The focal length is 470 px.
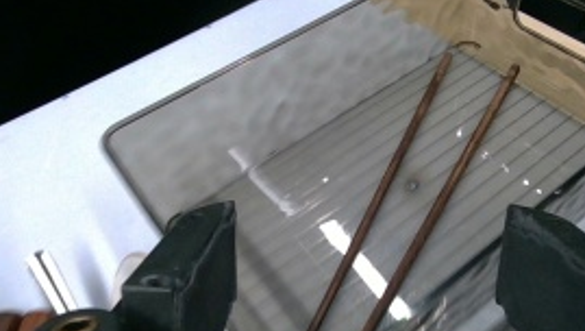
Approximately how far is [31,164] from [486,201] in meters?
0.29

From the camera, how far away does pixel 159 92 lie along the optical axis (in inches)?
14.21

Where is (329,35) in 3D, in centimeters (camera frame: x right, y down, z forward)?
(2.1, -7.3, 27.2)

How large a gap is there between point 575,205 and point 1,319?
284 millimetres

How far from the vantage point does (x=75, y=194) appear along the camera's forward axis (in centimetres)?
30.7

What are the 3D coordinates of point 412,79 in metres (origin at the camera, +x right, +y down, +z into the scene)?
(0.083, -0.059, 0.328)

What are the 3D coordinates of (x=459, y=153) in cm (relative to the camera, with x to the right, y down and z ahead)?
(10.1, -0.7, 28.1)

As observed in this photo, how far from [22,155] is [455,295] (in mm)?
301

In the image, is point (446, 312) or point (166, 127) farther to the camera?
point (166, 127)

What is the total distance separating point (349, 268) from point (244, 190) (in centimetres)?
8.3

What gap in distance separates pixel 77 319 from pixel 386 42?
27.1 cm

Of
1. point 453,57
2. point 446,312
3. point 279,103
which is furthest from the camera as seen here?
point 453,57

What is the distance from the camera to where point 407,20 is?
30.5 cm

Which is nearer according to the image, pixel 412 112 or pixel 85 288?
pixel 85 288

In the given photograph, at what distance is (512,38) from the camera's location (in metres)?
0.31

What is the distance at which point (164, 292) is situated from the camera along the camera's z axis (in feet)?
0.22

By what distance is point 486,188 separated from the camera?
26.2 centimetres

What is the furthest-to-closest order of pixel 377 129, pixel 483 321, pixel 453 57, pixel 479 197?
pixel 453 57, pixel 377 129, pixel 479 197, pixel 483 321

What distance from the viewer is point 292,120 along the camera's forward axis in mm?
294

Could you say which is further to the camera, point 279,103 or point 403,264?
point 279,103

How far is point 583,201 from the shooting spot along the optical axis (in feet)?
0.69

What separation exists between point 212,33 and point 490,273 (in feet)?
0.99

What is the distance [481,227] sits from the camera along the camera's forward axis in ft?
0.81
